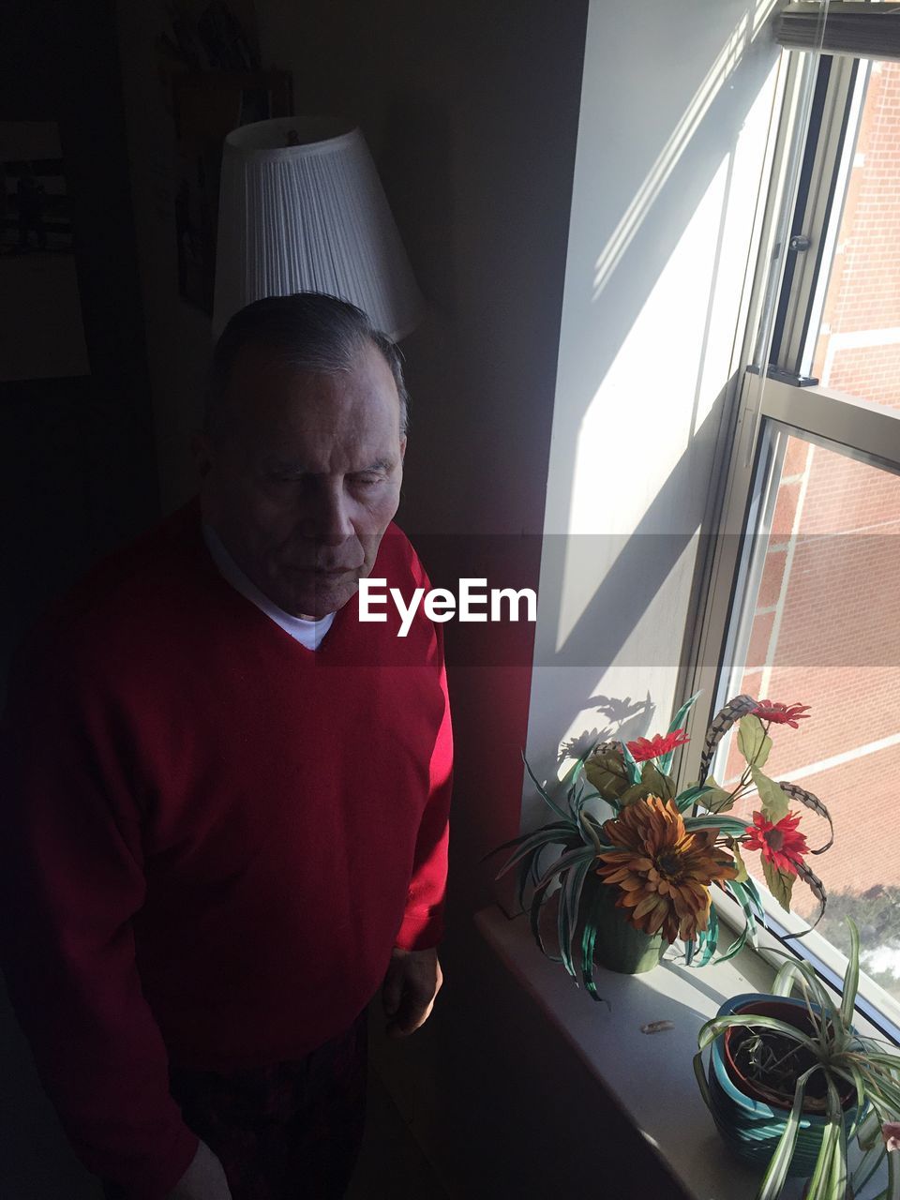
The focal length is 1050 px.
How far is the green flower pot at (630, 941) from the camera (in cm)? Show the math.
Edge pixels: (610, 888), (611, 971)
Physical span ≈ 10.7 cm
Span in pixels = √((611 - 610)² + (971 - 888)²) = 83 px
Depth = focal length · physical span / span in pixels = 1050 · 10.7 / 83 = 135.4 cm
